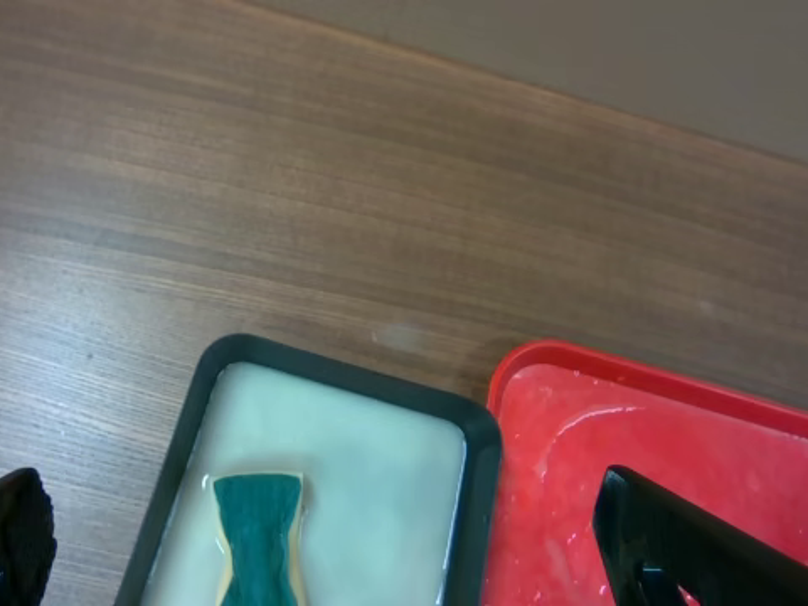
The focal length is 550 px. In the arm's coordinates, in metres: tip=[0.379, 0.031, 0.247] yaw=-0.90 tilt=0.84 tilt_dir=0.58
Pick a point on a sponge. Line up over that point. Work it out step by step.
Sponge: at (258, 497)
Going straight down, the gripper lands at: (280, 512)
Gap right in the image ≈ -0.013 m
Gap up in the image ≈ 0.008 m
Image right, in the arm's axes = (cos(yaw), sin(yaw)) = (cos(-0.90), sin(-0.90)) = (0.622, -0.783)
Image up, in the arm's axes = (-sin(yaw), cos(yaw)) = (0.783, 0.622)
Move = gap right * image right + gap up * image up = -0.013 * (0.622, -0.783) + 0.008 * (0.783, 0.622) = (-0.002, 0.015) m
New position = tip + move = (0.379, 0.031) + (-0.002, 0.015) = (0.377, 0.046) m
Distance to move = sqrt((-0.002)^2 + 0.015^2) = 0.015 m
Lined up to begin with (within 0.02 m)? 0.015 < 0.02, so yes
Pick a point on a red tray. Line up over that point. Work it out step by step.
Red tray: at (595, 411)
Going straight down, the gripper lands at: (280, 512)
Gap right in the image ≈ 0.216 m
Gap up in the image ≈ 0.068 m
Image right, in the arm's axes = (cos(yaw), sin(yaw)) = (cos(-0.90), sin(-0.90)) = (0.622, -0.783)
Image up, in the arm's axes = (-sin(yaw), cos(yaw)) = (0.783, 0.622)
Move = gap right * image right + gap up * image up = 0.216 * (0.622, -0.783) + 0.068 * (0.783, 0.622) = (0.188, -0.127) m
New position = tip + move = (0.379, 0.031) + (0.188, -0.127) = (0.567, -0.096) m
Distance to move = sqrt(0.188^2 + (-0.127)^2) = 0.227 m
Lined up to begin with (within 0.02 m)? 0.227 >= 0.02, so no
